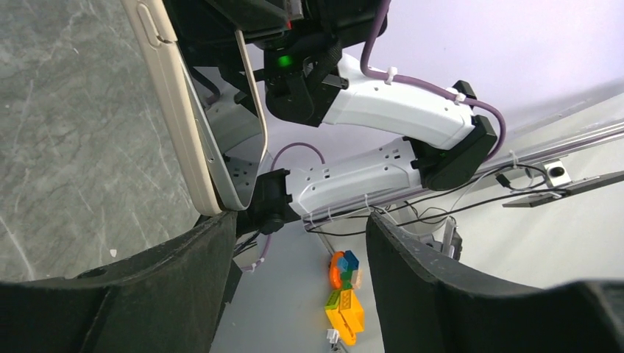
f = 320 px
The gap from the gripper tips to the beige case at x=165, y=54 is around 85 mm.
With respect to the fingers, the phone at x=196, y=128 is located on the left.
